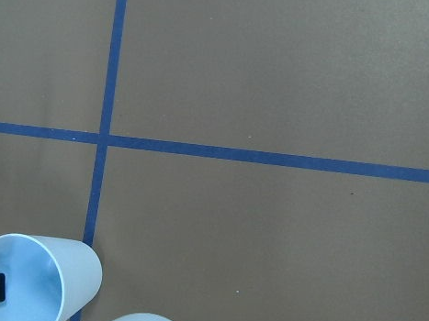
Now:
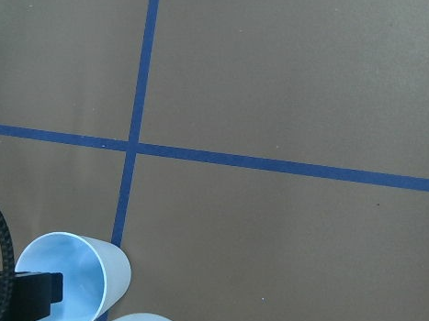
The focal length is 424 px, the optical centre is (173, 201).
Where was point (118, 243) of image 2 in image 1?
[90, 241]
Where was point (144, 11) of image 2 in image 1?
[113, 0]
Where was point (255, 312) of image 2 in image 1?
[230, 305]
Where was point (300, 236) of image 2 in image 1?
[274, 227]
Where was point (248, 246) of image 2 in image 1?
[222, 238]
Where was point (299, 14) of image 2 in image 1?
[270, 1]
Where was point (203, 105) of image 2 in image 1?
[174, 96]
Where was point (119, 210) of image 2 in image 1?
[91, 204]
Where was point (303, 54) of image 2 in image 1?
[275, 42]
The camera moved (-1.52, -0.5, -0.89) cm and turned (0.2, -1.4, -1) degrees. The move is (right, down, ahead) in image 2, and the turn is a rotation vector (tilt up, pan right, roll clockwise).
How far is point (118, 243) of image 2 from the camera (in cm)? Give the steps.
Match in image 1: (90, 241)
Lens distortion: small
Without the rotation = (90, 241) rotated by (-0.2, 1.4, 1) degrees = (100, 241)
Shift in x = 100 - 118 = -18 px
Pixels from centre = 100 - 173 = -73 px
Depth = (focal length * move right - pixels from centre * move ahead) / shift = (424 * (-1.52) - (-73) * (-0.89)) / (-18) = (-644.48 - 64.97) / (-18) = -709.45 / (-18) = 39.4 cm
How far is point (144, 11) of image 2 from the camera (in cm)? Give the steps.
Match in image 1: (113, 0)
Lens distortion: small
Without the rotation = (113, 0) rotated by (-0.2, 1.4, 1) degrees = (127, 1)
Shift in x = 127 - 144 = -17 px
Pixels from centre = 127 - 173 = -46 px
Depth = (focal length * move right - pixels from centre * move ahead) / shift = (424 * (-1.52) - (-46) * (-0.89)) / (-17) = (-644.48 - 40.94) / (-17) = -685.42 / (-17) = 40.3 cm
